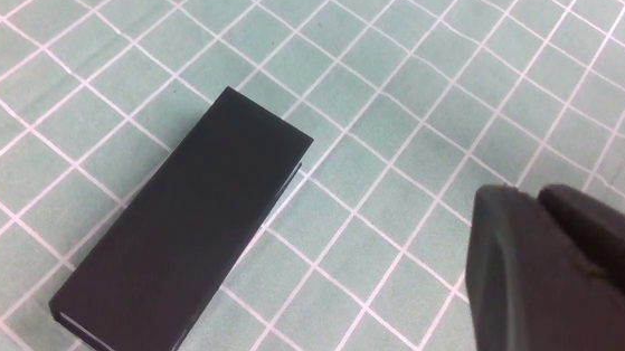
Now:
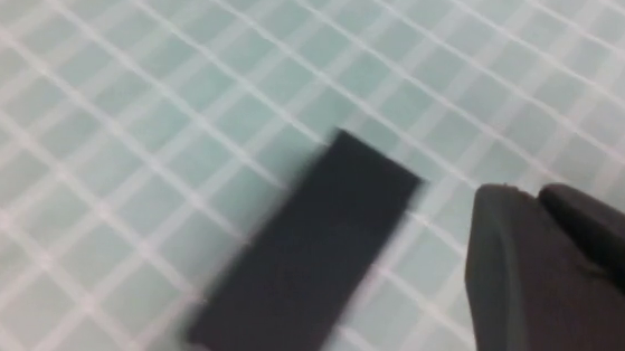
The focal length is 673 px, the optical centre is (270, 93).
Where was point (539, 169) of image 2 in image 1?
[428, 129]
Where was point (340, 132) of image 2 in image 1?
[227, 89]
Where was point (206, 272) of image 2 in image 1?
[84, 238]
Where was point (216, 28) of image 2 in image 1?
out of view
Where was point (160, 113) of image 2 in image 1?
[37, 72]
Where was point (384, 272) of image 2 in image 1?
[269, 230]
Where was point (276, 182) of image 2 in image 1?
[163, 144]
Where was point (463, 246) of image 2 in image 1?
[353, 206]
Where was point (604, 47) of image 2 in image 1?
[493, 11]
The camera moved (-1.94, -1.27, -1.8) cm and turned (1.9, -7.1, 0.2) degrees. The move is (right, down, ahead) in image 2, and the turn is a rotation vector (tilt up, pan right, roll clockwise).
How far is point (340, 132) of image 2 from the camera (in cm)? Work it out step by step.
In image 1: (227, 89)
Lens distortion: small
Without the rotation = (227, 89) rotated by (-1.9, 7.1, -0.2) degrees = (311, 111)
Shift in x = 311 − 340 = -29 px
Pixels from centre = 311 − 270 = 41 px
Depth = (focal length × move right − pixels from centre × move ahead) ÷ shift = (673 × (-1.94) − 41 × (-1.8)) ÷ (-29) = (-1305.62 − (-73.8)) ÷ (-29) = -1231.82 ÷ (-29) = 42.5 cm
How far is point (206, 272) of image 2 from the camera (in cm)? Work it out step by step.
In image 1: (84, 238)
Lens distortion: small
Without the rotation = (84, 238) rotated by (-1.9, 7.1, -0.2) degrees = (171, 258)
Shift in x = 171 − 206 = -35 px
Pixels from centre = 171 − 270 = -99 px
Depth = (focal length × move right − pixels from centre × move ahead) ÷ shift = (673 × (-1.94) − (-99) × (-1.8)) ÷ (-35) = (-1305.62 − 178.2) ÷ (-35) = -1483.82 ÷ (-35) = 42.4 cm
